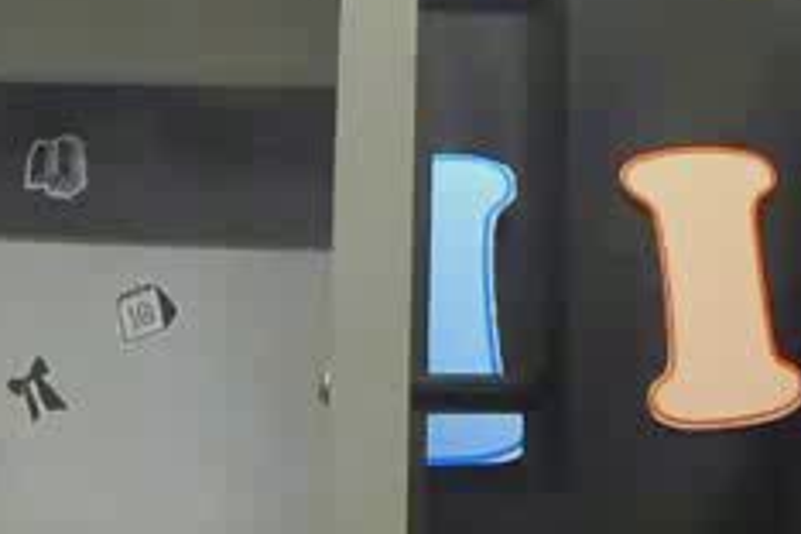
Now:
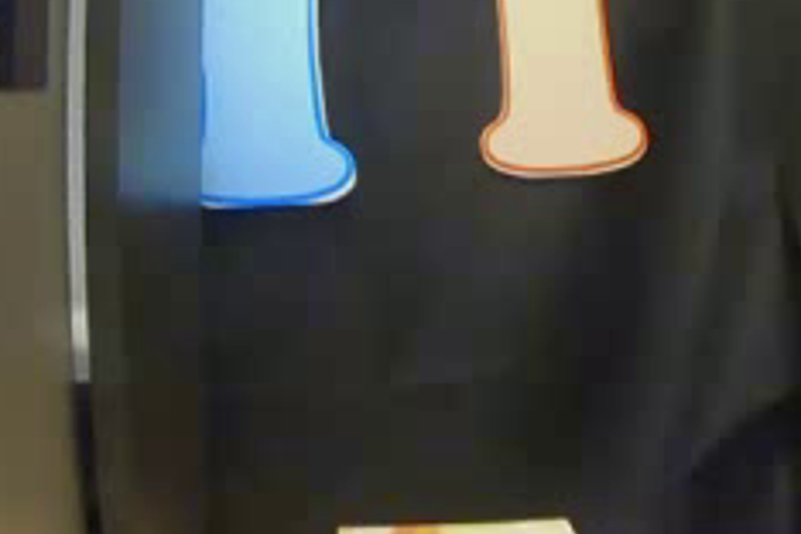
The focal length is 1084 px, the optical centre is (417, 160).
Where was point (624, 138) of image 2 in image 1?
[785, 388]
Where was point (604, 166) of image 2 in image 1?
[765, 415]
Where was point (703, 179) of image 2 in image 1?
out of view
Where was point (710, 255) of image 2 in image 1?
out of view
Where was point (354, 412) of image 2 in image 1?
out of view
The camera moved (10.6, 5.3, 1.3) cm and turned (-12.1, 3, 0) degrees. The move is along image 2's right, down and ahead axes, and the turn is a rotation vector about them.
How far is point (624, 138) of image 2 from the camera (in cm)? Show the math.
In image 1: (785, 388)
Lens distortion: too large to triangulate
Depth ≈ 102.7 cm
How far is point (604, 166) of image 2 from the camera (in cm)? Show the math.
In image 1: (765, 415)
Lens distortion: too large to triangulate
Depth ≈ 101.9 cm
